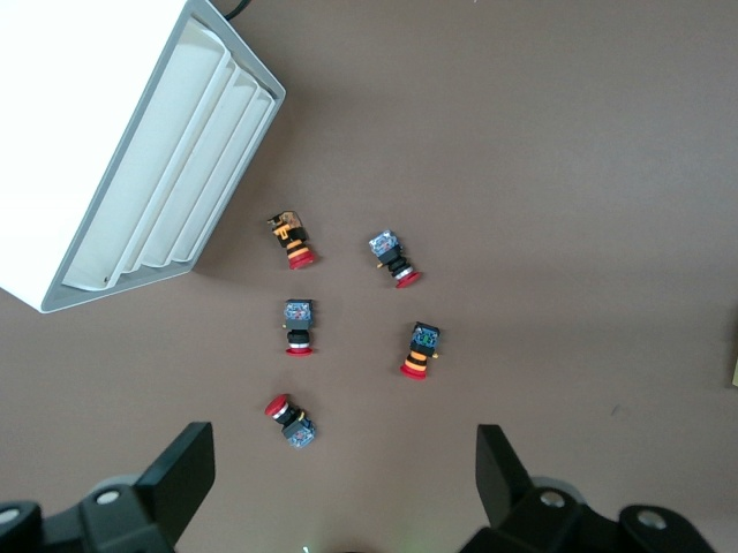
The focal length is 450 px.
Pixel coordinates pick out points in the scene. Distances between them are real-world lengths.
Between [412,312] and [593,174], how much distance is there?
1.021 feet

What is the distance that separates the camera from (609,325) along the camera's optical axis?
2.082 ft

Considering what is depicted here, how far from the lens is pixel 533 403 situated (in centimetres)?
65.6

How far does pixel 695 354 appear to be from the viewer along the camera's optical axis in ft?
2.086

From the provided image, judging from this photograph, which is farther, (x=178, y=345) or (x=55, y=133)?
(x=178, y=345)

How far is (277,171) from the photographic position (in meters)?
0.620

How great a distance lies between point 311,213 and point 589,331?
0.430 m

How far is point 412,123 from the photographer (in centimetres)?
60.3

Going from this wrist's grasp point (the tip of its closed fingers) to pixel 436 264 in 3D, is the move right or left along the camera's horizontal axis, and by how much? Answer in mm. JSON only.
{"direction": "right", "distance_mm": 100}

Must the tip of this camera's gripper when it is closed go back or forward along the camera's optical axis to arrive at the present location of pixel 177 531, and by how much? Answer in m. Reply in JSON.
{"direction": "back", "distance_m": 0.042}

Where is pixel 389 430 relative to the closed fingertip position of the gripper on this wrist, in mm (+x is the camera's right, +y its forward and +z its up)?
(35, 507, -162)

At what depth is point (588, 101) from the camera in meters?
0.590

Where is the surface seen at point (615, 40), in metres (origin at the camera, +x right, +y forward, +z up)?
(0.316, 0.577, 0.314)

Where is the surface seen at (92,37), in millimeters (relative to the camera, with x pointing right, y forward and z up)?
(-208, 330, 182)

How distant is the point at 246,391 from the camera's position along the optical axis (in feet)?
2.200

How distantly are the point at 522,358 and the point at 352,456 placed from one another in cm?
29.5

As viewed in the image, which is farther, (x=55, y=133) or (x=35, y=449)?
(x=35, y=449)

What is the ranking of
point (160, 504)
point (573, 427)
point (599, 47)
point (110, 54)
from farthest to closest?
point (573, 427) > point (599, 47) > point (110, 54) > point (160, 504)

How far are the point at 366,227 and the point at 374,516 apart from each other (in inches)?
17.65

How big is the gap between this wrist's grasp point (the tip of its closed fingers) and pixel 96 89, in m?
0.335

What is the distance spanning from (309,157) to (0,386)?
0.595 m

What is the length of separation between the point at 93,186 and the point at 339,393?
434mm

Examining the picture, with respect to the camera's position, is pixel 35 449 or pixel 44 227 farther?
pixel 35 449

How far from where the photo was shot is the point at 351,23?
0.587 meters

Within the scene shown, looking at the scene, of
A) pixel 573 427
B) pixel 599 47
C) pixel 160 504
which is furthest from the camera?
pixel 573 427

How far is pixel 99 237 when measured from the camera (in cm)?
39.3

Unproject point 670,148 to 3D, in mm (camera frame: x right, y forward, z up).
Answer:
(400, 595, 180)
